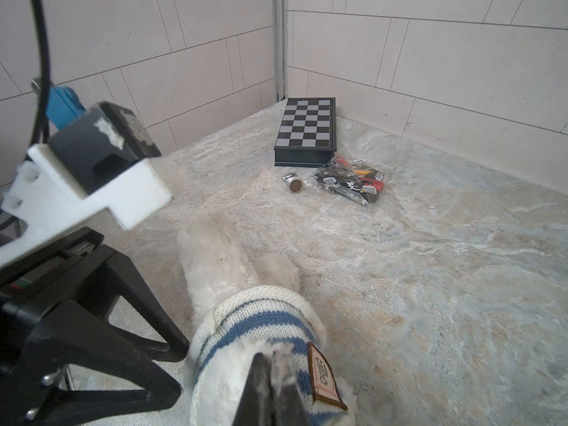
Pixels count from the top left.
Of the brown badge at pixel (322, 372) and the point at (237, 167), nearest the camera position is the brown badge at pixel (322, 372).
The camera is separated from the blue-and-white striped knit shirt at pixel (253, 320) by 5.9 in.
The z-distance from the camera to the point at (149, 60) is 20.8 in.
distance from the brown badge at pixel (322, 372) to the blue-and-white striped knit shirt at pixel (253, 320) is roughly 2.0 in
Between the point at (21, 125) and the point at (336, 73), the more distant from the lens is the point at (336, 73).
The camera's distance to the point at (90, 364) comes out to 3.9 in.
